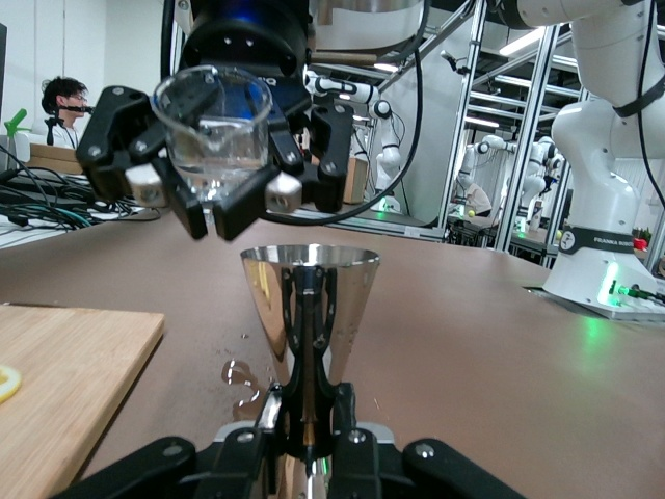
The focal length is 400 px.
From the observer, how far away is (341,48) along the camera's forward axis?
0.925 ft

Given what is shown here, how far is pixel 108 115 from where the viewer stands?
0.21 metres

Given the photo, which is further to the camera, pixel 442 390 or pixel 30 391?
pixel 442 390

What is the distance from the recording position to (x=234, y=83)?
187mm

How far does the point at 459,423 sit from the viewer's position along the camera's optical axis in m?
0.31

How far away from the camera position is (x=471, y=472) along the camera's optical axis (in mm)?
100

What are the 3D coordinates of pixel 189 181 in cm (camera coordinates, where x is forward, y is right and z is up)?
(19.4, -7.0, 3.5)

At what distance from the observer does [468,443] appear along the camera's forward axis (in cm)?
28.7

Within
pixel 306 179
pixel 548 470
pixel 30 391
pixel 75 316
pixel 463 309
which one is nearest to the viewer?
pixel 306 179

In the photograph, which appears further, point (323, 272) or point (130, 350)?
point (130, 350)

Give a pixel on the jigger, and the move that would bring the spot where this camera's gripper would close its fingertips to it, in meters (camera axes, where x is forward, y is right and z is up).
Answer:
(310, 301), offset (-0.043, 0.003, 0.048)

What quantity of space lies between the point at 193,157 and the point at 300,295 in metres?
0.10

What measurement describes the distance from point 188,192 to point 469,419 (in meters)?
0.27

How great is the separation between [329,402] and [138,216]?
1056mm

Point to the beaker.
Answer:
(213, 125)

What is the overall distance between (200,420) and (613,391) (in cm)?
40.6

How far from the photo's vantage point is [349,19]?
265mm

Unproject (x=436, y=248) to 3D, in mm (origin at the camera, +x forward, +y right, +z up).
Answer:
(1331, 334, 16)

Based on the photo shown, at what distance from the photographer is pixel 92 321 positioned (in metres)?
0.34
